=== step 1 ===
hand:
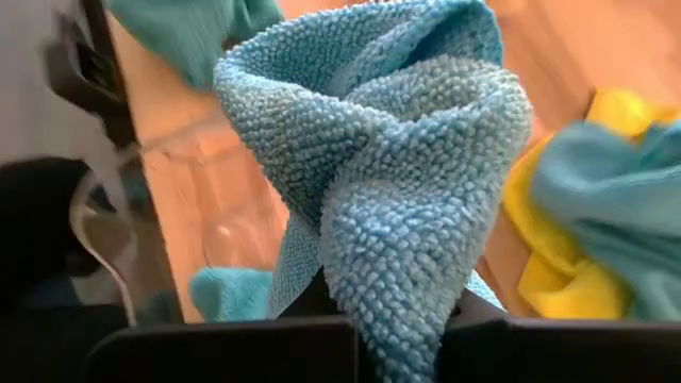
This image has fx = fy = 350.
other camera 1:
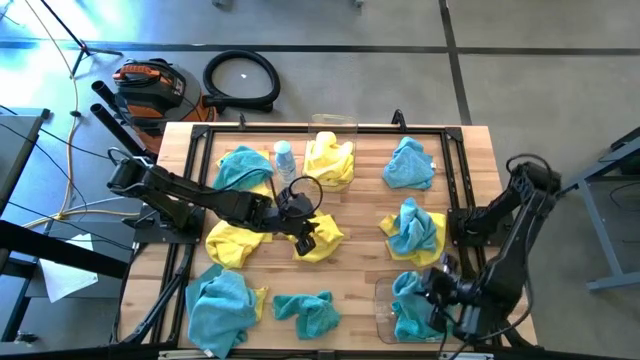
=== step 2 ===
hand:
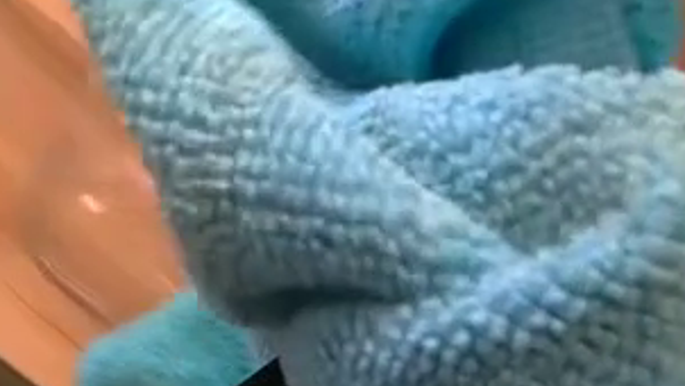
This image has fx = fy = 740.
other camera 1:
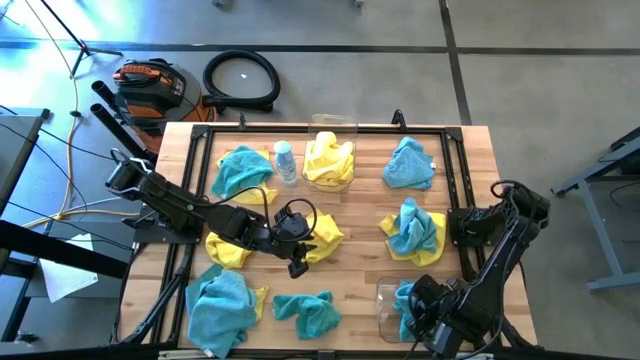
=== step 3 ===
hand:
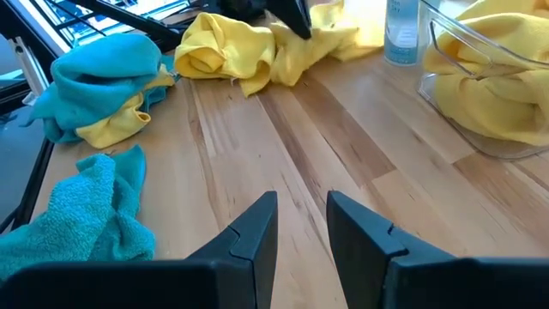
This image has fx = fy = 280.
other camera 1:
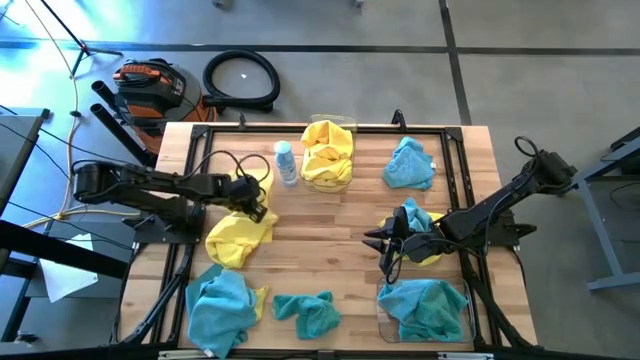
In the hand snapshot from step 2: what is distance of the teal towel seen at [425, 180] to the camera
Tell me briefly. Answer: About 7.0 centimetres from the camera.
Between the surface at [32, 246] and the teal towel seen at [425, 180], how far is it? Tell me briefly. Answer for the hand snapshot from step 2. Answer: 19.0 centimetres or so.
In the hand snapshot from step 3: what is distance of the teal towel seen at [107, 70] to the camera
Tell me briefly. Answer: Estimated at 35.6 centimetres.
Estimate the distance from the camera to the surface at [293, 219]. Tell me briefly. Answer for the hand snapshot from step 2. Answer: I'd say 6.7 centimetres.
